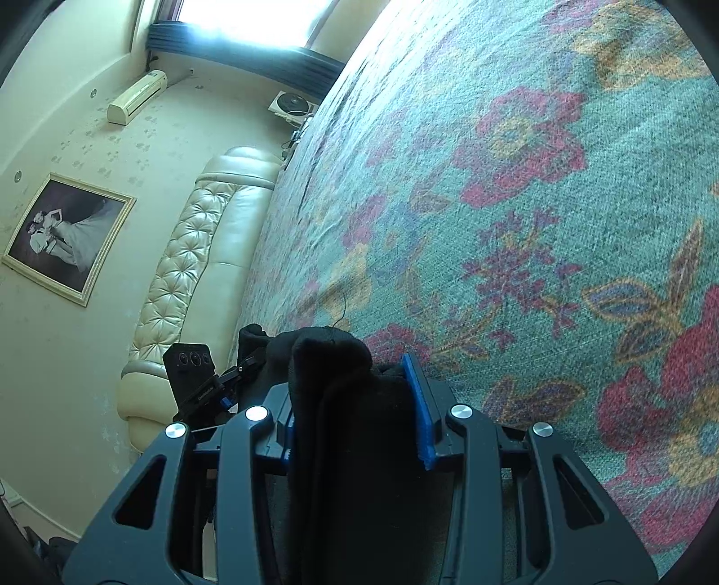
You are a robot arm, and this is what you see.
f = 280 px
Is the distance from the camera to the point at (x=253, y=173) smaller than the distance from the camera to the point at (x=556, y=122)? no
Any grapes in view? no
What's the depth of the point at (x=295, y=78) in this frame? 221.9 cm
